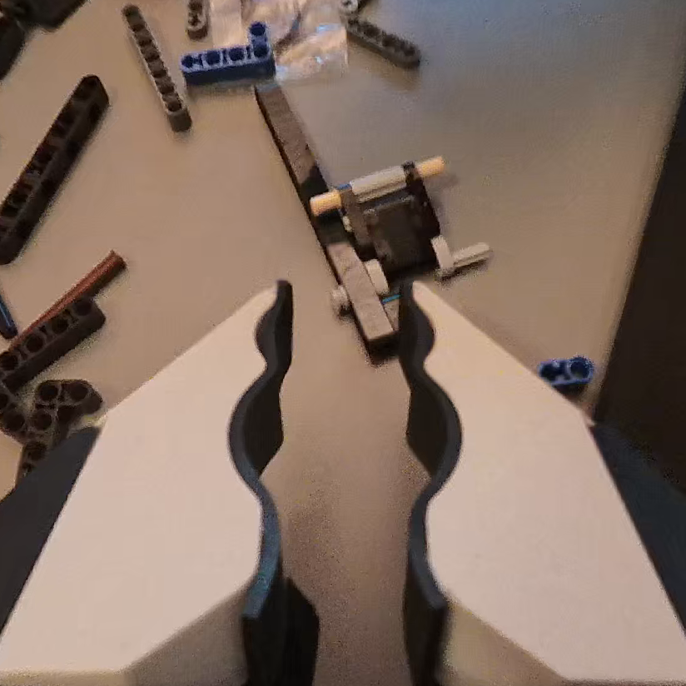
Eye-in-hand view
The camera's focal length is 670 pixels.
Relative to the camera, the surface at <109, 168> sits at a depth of 21.9 centimetres.
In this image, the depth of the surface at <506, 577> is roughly 7.2 centimetres.
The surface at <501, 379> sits 10.3 centimetres from the camera.
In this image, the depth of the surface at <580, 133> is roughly 21.7 centimetres.
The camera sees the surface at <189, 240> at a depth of 20.6 centimetres.
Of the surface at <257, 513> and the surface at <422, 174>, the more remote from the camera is the surface at <422, 174>.
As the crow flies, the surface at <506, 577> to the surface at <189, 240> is 16.0 centimetres.
